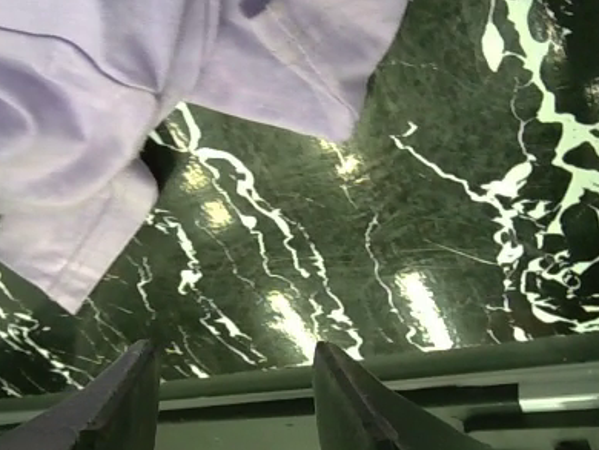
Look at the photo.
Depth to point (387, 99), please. That's 22.7 cm.
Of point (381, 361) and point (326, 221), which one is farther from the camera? Point (381, 361) sits farther back.
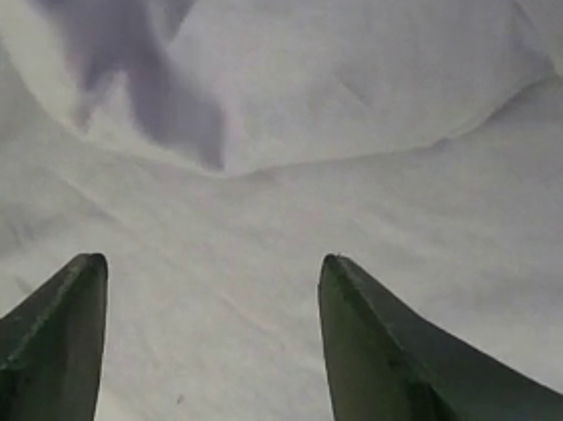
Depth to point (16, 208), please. That's 32.8 cm.
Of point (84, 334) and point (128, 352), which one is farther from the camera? Point (128, 352) sits farther back.
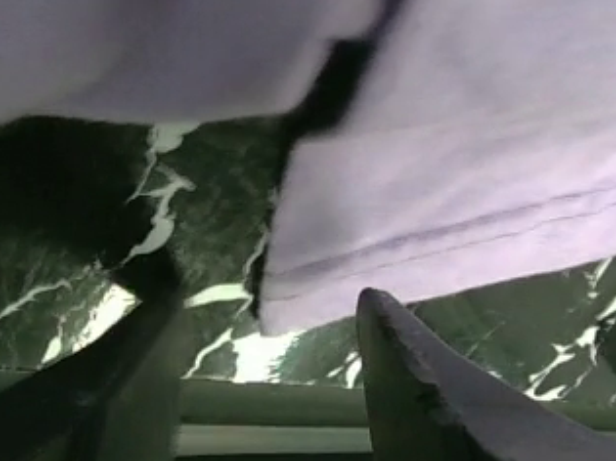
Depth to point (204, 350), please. That's 16.5 cm.
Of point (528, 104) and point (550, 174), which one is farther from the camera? Point (550, 174) sits farther back.
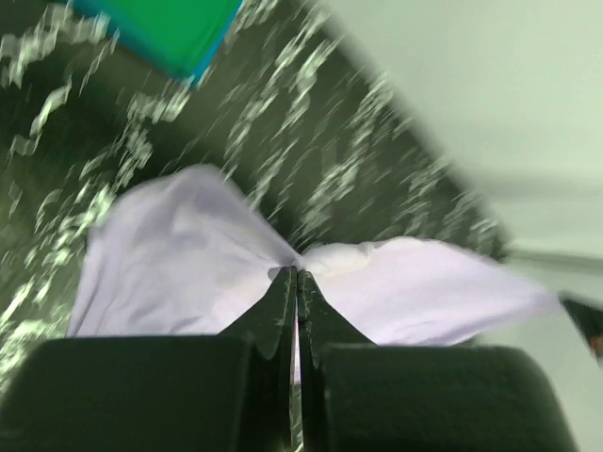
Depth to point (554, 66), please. That's 46.4 cm.
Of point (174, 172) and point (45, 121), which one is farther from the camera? Point (174, 172) sits farther back.
